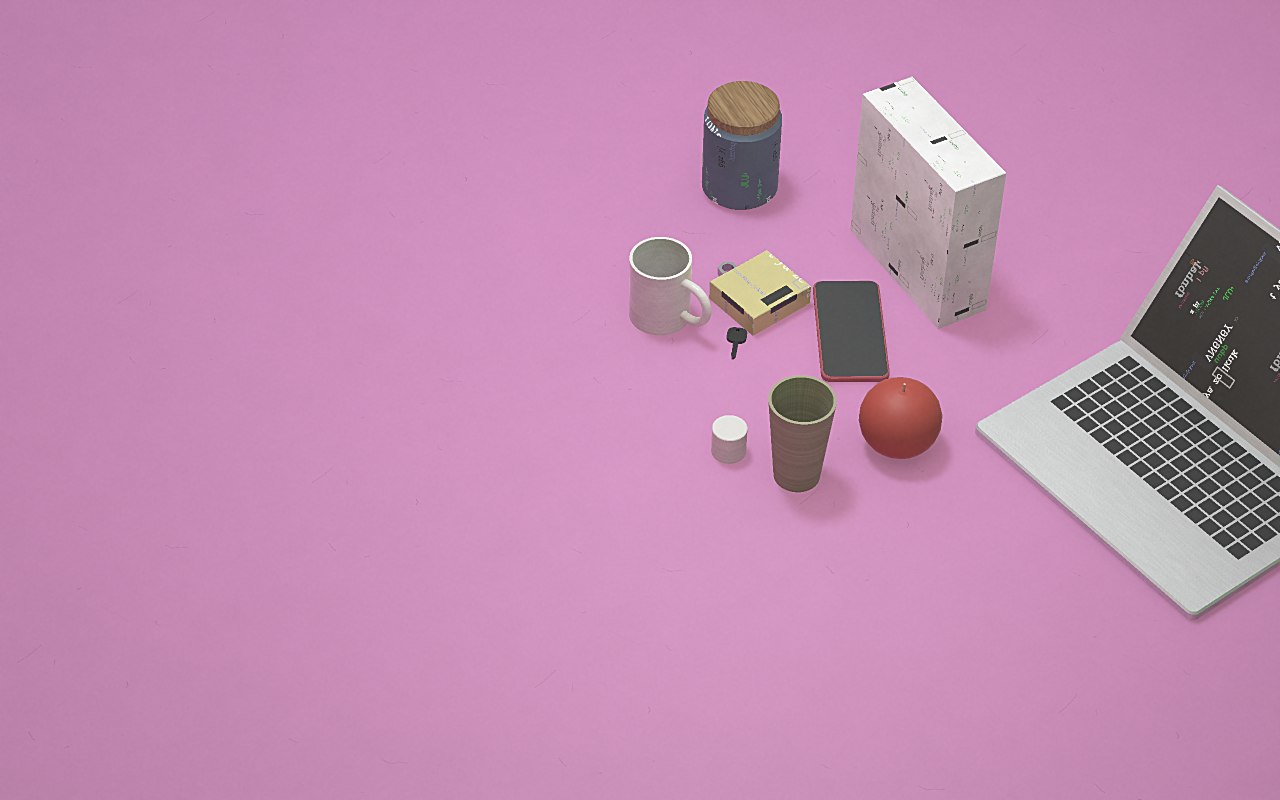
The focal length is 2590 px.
the box at (926, 201) depth (from camera) - 2.7 meters
depth of the spot at pixel (323, 40) - 3.1 meters
camera range to the cup at (800, 430) - 2.5 meters
real distance the box at (926, 201) to the mug at (663, 287) - 0.3 meters
spatial distance the spot at pixel (683, 635) to the cylinder at (729, 439) - 0.2 meters
the cylinder at (729, 439) depth value - 2.6 meters
